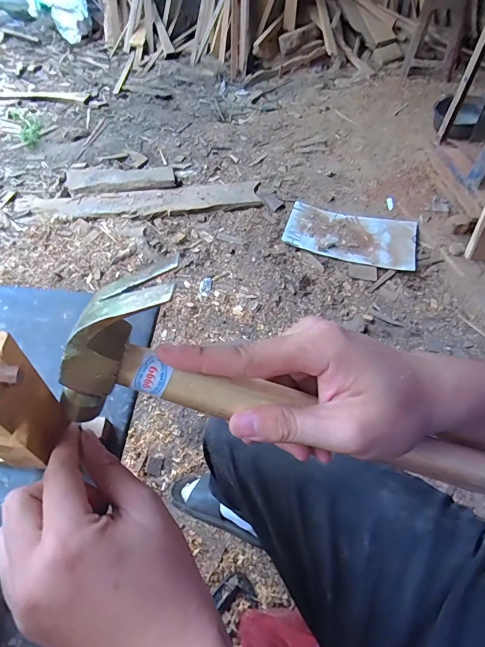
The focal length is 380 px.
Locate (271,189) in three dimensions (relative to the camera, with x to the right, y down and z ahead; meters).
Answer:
(0.139, -0.643, 1.808)

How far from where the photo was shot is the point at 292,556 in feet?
1.461

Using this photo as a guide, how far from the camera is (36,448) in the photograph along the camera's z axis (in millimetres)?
220

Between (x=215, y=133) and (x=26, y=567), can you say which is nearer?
(x=26, y=567)

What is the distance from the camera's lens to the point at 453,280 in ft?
4.825

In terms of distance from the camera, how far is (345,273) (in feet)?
4.845

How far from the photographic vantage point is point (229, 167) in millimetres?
1933

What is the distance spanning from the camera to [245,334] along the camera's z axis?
1270 mm

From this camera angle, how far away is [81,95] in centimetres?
234.9

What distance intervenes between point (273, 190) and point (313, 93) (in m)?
1.151

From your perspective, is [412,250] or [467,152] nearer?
[412,250]

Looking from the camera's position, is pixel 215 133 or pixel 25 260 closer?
pixel 25 260

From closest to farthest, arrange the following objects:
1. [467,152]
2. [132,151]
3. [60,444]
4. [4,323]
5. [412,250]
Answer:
1. [60,444]
2. [4,323]
3. [412,250]
4. [467,152]
5. [132,151]

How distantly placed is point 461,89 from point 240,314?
1343 millimetres

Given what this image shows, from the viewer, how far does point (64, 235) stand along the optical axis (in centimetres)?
151.1

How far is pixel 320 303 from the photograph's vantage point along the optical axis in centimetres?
137.9

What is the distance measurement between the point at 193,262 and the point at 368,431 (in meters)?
1.329

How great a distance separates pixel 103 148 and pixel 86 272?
38.26 inches

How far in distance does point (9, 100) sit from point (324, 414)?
2.882 metres

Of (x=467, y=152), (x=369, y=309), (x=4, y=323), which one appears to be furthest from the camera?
(x=467, y=152)

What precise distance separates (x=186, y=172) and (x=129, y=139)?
46.1cm

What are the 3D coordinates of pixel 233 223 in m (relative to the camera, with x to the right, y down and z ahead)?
(-0.038, -0.435, 1.628)

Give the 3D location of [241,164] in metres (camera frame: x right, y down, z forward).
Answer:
(-0.004, -0.829, 1.966)
